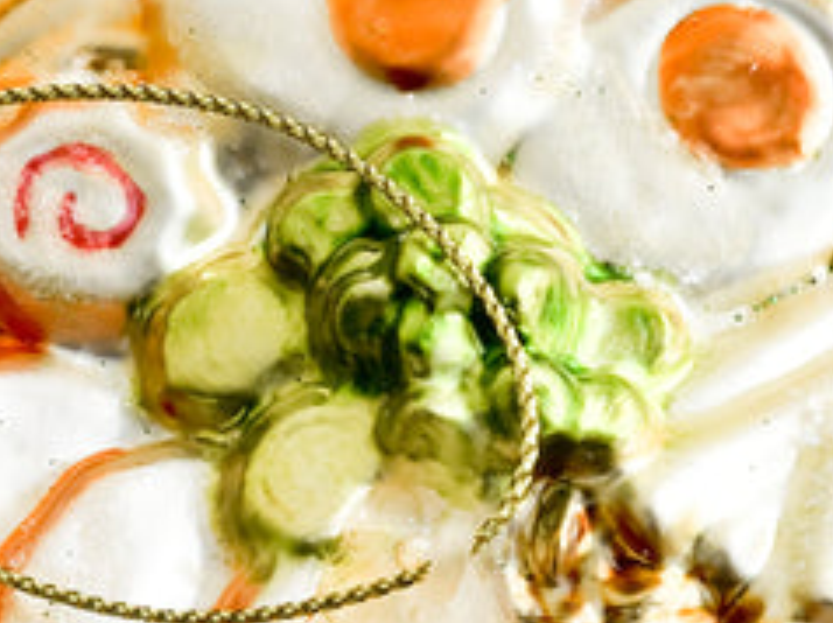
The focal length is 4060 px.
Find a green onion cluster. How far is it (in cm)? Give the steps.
Pixel: (393, 341)
Endpoints: (141, 383), (673, 299)
Size in pixels = √((673 − 141)² + (383 − 299)²) = 539 px
Real size ≈ 3.2 cm
Depth = focal length × real size ÷ size in pixels = 4060 × 3.2 ÷ 539 = 24.1 cm
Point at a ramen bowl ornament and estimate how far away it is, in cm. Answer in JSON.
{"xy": [376, 512], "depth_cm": 23.7}
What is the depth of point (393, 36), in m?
0.243
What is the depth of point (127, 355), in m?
0.241
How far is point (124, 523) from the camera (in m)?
0.237
